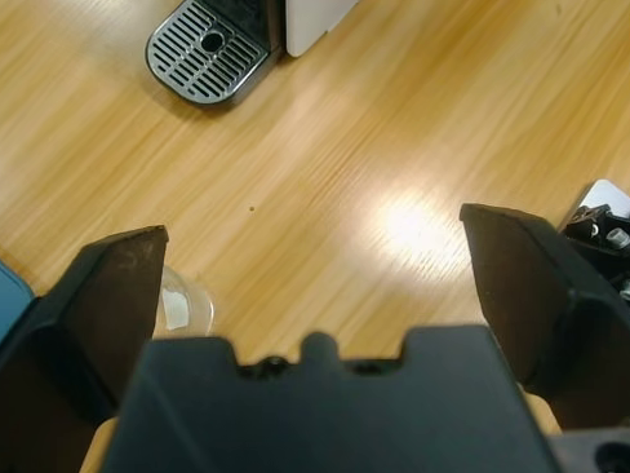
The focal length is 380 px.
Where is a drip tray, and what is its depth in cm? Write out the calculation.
Position in the image: (199, 54)
Opposite edges: (161, 25), (241, 87)
Size in pixels = sqrt((241 - 161)**2 + (87 - 25)**2) = 101 px
Actual size ~ 8.3 cm
Depth = focal length * actual size / size in pixels = 380 * 8.3 / 101 = 31.2 cm
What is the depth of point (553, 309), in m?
0.079
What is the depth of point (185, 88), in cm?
30.7
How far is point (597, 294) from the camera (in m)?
0.072
